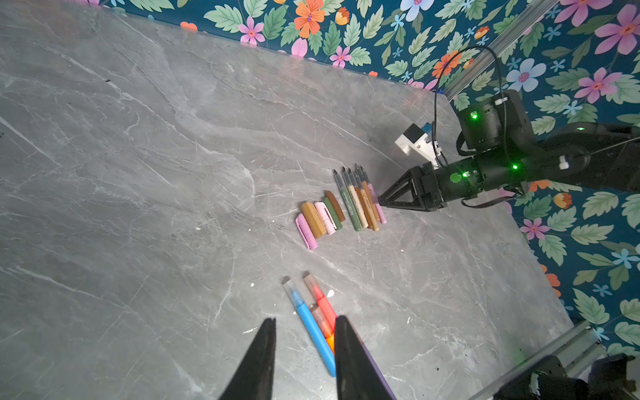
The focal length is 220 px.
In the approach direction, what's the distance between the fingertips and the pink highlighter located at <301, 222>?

9.9 in.

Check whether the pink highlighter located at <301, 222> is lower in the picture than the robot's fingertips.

No.

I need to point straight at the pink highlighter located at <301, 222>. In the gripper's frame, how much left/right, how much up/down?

0.2 in to the left, 4.1 in down.

